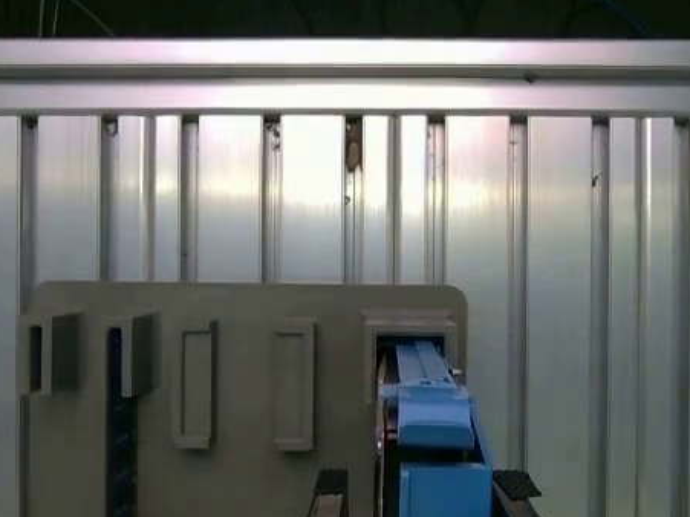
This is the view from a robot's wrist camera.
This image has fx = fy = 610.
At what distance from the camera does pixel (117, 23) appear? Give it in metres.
1.164 metres
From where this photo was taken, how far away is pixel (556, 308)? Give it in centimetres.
28.9 centimetres
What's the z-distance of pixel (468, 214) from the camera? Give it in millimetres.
292 millimetres
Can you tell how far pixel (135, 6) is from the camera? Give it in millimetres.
1161 millimetres
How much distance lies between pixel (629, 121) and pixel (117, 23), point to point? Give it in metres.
1.109 metres
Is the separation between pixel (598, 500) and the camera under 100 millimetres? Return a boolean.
false
